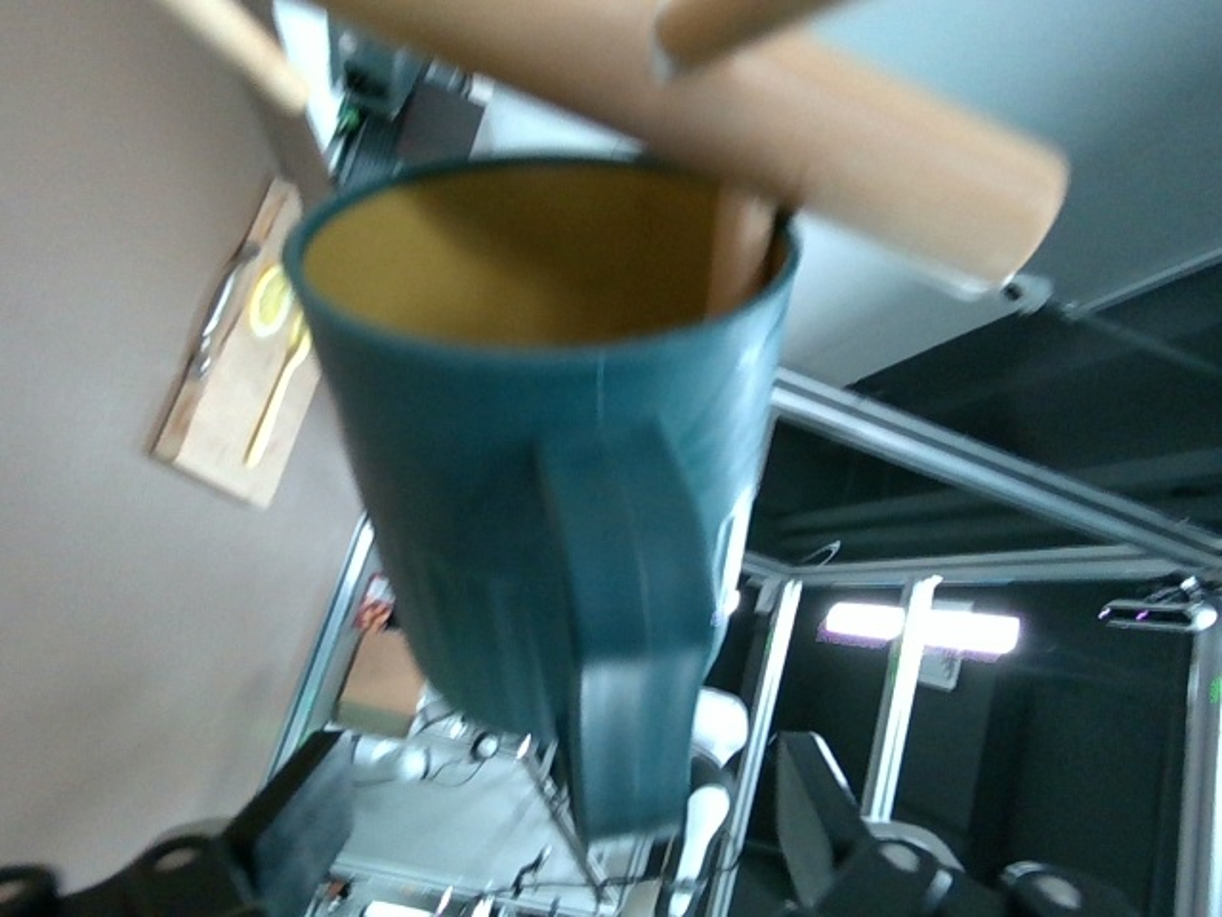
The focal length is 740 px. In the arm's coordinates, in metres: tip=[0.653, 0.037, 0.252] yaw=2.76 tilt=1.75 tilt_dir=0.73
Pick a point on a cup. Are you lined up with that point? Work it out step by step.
Cup: at (497, 440)
Spot straight below the gripper: left of the image
Error right in the image ≈ 0.077 m
Error up in the image ≈ 0.012 m
Image right, in the arm's axes = (cos(yaw), sin(yaw)) = (cos(2.76), sin(2.76)) = (-0.928, 0.372)
Image up, in the arm's axes = (-sin(yaw), cos(yaw)) = (-0.372, -0.928)
Move = error right · image right + error up · image up = 0.077 · (-0.928, 0.372) + 0.012 · (-0.372, -0.928) = (-0.076, 0.018) m
Goal = tip + move = (0.653, 0.037) + (-0.076, 0.018) = (0.577, 0.055) m
Length of the move = √((-0.076)² + 0.018²) = 0.078 m
Lined up (within 0.02 m)? 0.078 ≥ 0.02, so no
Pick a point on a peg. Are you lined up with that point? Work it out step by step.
Peg: at (741, 245)
Spot straight below the gripper: left of the image
Error right in the image ≈ 0.110 m
Error up in the image ≈ -0.021 m
Image right, in the arm's axes = (cos(yaw), sin(yaw)) = (cos(2.76), sin(2.76)) = (-0.928, 0.372)
Image up, in the arm's axes = (-sin(yaw), cos(yaw)) = (-0.372, -0.928)
Move = error right · image right + error up · image up = 0.110 · (-0.928, 0.372) + (-0.021) · (-0.372, -0.928) = (-0.094, 0.060) m
Goal = tip + move = (0.653, 0.037) + (-0.094, 0.060) = (0.559, 0.097) m
Length of the move = √((-0.094)² + 0.060²) = 0.112 m
Lined up (within 0.02 m)? 0.112 ≥ 0.02, so no
